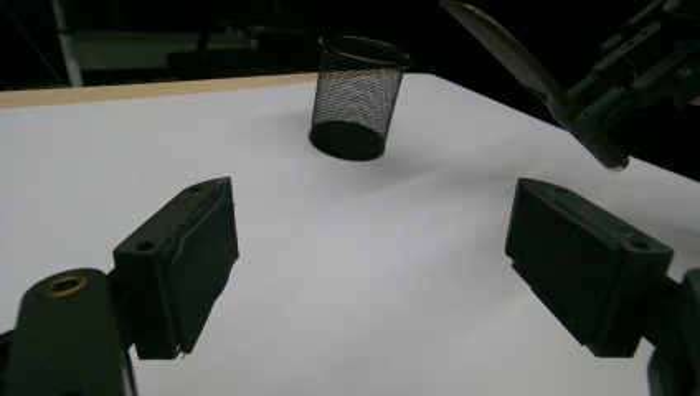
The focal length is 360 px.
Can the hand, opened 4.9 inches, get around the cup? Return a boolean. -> True
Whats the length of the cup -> 5.0 inches
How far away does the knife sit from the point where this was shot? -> 9.5 inches
